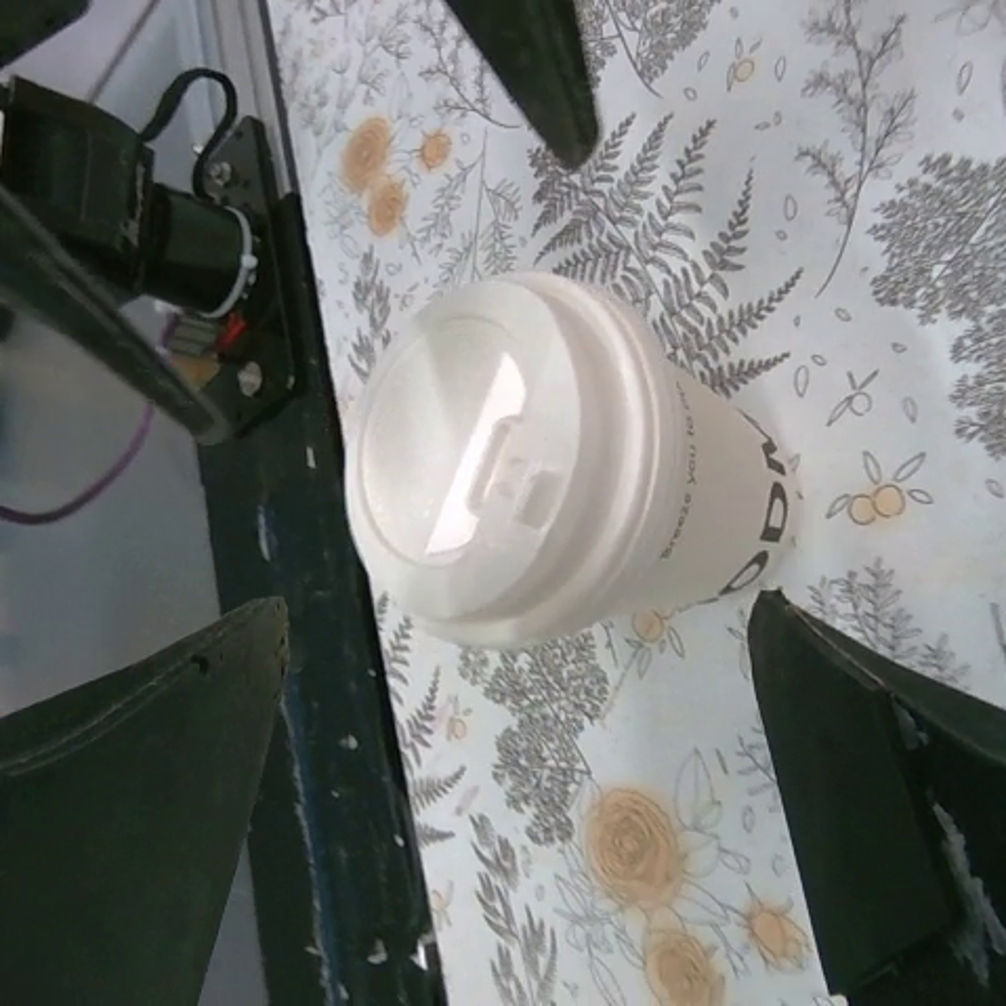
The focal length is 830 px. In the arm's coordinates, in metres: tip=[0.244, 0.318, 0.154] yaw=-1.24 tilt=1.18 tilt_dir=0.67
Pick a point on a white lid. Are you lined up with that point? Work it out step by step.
White lid: at (467, 437)
Spot straight below the gripper: (615, 623)
Error right in the picture: about -0.028 m
Error up in the picture: about 0.041 m
Picture right, in the arm's axes = (cos(yaw), sin(yaw)) = (cos(-1.24), sin(-1.24)) = (0.325, -0.946)
Picture up, in the arm's axes = (-sin(yaw), cos(yaw)) = (0.946, 0.325)
Move = error right * picture right + error up * picture up = -0.028 * (0.325, -0.946) + 0.041 * (0.946, 0.325) = (0.030, 0.040) m
Target = tip + move = (0.244, 0.318) + (0.030, 0.040) = (0.274, 0.358) m
Length of the move = sqrt(0.030^2 + 0.040^2) = 0.050 m
Lined up (within 0.02 m)? 0.050 >= 0.02, so no
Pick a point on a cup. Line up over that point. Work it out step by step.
Cup: at (551, 481)
Spot straight below the gripper: (615, 623)
Error right in the picture: about -0.002 m
Error up in the picture: about 0.027 m
Picture right, in the arm's axes = (cos(yaw), sin(yaw)) = (cos(-1.24), sin(-1.24)) = (0.325, -0.946)
Picture up, in the arm's axes = (-sin(yaw), cos(yaw)) = (0.946, 0.325)
Move = error right * picture right + error up * picture up = -0.002 * (0.325, -0.946) + 0.027 * (0.946, 0.325) = (0.025, 0.011) m
Target = tip + move = (0.244, 0.318) + (0.025, 0.011) = (0.269, 0.329) m
Length of the move = sqrt(0.025^2 + 0.011^2) = 0.027 m
Lined up before moving (within 0.02 m)? 0.027 >= 0.02, so no
